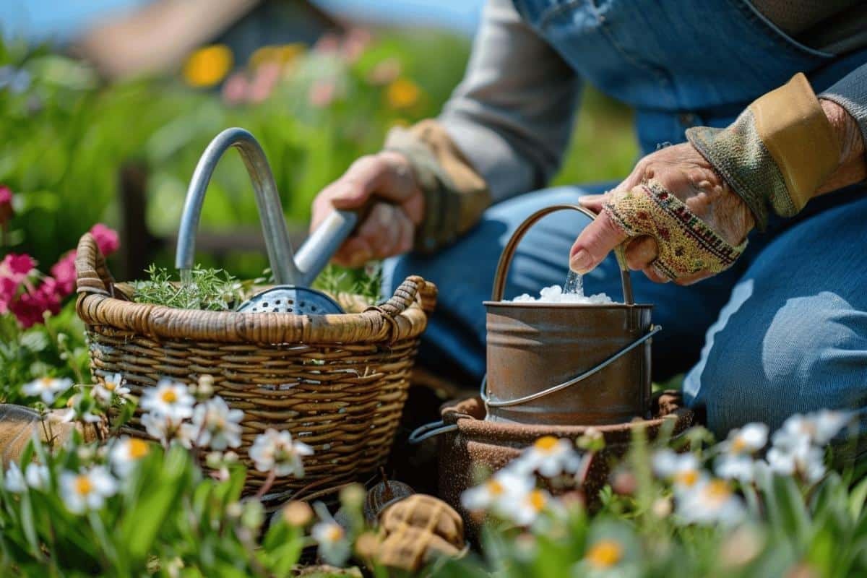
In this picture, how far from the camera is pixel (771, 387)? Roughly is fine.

The camera is 116 cm from pixel (771, 387).

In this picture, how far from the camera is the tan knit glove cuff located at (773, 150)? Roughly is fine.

The camera is 110 cm from the tan knit glove cuff located at (773, 150).

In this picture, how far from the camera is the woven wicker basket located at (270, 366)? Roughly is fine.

The camera is 110 cm from the woven wicker basket located at (270, 366).

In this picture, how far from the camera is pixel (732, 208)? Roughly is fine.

The camera is 112 cm from pixel (732, 208).

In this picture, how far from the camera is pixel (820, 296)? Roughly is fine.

The camera is 120 cm from pixel (820, 296).

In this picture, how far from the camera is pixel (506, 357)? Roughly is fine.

The camera is 113 cm from pixel (506, 357).

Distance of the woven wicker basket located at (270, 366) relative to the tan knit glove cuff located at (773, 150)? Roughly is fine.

Somewhere around 46 cm.

